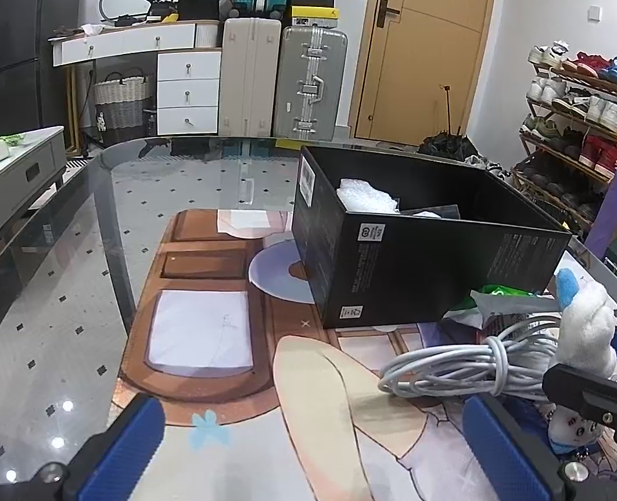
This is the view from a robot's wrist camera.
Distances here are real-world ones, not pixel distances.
the spot at <311, 479> → the spot at <257, 65> length: 1.91 m.
sensor-to-spot at <175, 93> distance: 1.70 m.
camera range to the spot at <361, 325>: 0.20 m.
nearer to lens (the spot at <311, 479> / the spot at <559, 467>): The spot at <559, 467>.
depth of the spot at <607, 266>: 1.05 m.
estimated depth of the spot at <520, 417>: 0.15 m.
distance camera to the spot at <257, 65>: 1.68 m.
